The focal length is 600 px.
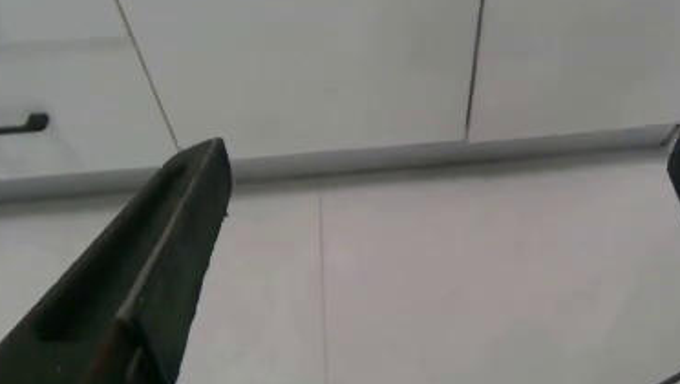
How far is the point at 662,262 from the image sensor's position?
811 mm

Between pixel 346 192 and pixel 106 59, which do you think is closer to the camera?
pixel 106 59

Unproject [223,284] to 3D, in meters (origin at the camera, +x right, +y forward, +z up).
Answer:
(-0.156, 0.848, -0.126)

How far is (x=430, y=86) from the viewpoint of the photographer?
2.491 feet

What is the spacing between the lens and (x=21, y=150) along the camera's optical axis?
81.6 cm

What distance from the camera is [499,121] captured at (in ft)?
2.667

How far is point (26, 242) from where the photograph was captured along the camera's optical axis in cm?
92.0

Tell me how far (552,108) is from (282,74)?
0.367m

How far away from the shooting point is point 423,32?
69.1 cm

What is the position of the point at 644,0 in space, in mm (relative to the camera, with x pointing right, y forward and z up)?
(355, 660, 224)

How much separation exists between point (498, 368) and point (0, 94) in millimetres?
679

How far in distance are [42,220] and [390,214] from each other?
514 mm

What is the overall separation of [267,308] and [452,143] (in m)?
0.363

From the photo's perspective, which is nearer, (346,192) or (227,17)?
(227,17)

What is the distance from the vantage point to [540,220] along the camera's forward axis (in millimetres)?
872

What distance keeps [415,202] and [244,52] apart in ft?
1.157

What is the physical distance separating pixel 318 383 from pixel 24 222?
1.685 feet

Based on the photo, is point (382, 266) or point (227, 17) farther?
point (382, 266)

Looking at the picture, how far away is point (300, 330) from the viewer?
0.797 metres

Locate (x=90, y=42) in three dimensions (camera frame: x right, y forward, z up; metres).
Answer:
(-0.270, 0.687, 0.163)

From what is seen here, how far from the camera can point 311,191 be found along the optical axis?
938 mm
